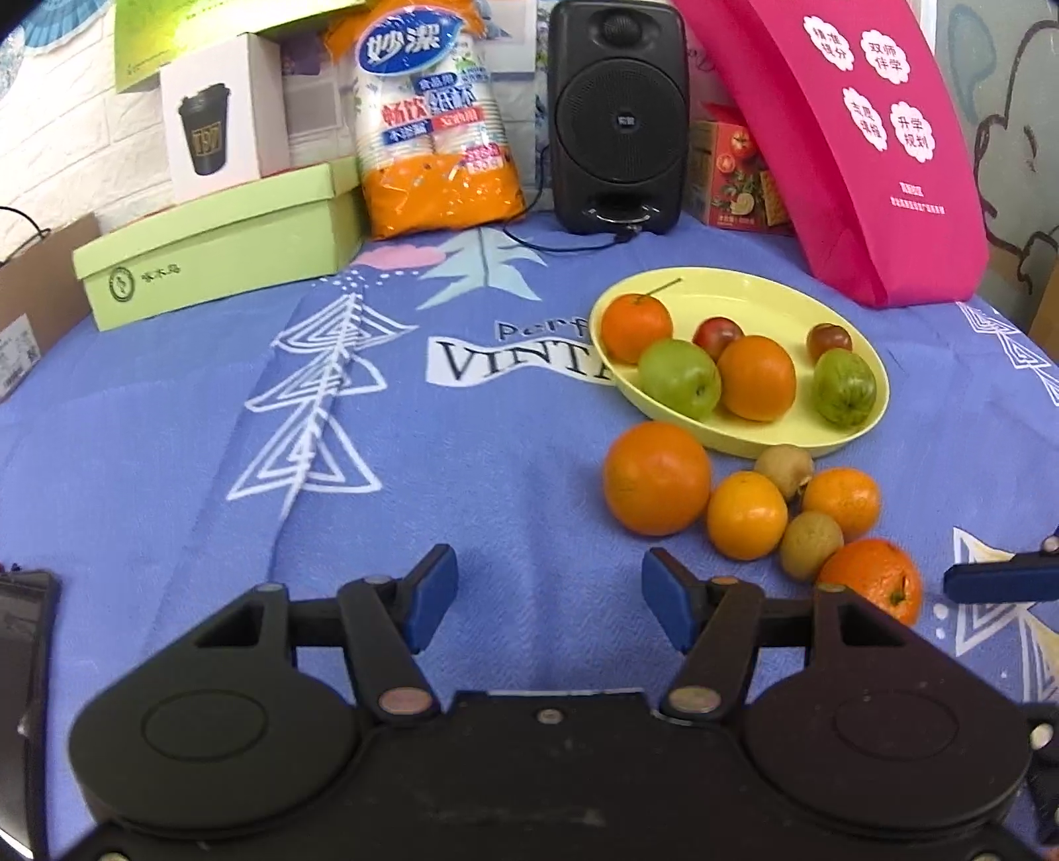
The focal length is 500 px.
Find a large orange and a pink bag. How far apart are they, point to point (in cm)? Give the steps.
Large orange: at (656, 467), depth ≈ 17.8 cm
Pink bag: at (840, 91), depth ≈ 32.5 cm
Difference across the image ≈ 42.9 cm
Depth difference = 32.5 − 17.8 = 14.7 cm
Total distance = √(difference across the image² + depth difference²) = √(42.9² + 14.7²) = 45.3 cm
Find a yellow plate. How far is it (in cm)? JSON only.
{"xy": [762, 306], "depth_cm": 33.6}
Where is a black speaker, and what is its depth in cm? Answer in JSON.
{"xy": [615, 58], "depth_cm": 33.5}
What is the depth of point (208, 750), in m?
0.043
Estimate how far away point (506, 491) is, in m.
0.214
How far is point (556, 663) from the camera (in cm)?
15.5
